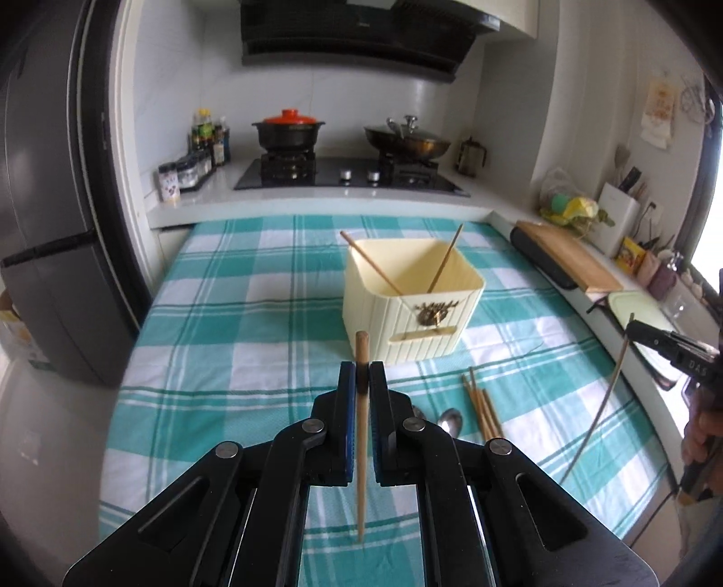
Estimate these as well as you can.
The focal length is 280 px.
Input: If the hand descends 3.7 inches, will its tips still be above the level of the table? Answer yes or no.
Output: yes
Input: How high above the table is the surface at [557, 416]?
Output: Its height is 0.0 inches.
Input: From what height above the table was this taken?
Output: The camera is at 12.2 inches.
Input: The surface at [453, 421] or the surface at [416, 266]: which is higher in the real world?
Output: It's the surface at [416, 266].
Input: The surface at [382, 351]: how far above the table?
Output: Its height is 1.4 inches.
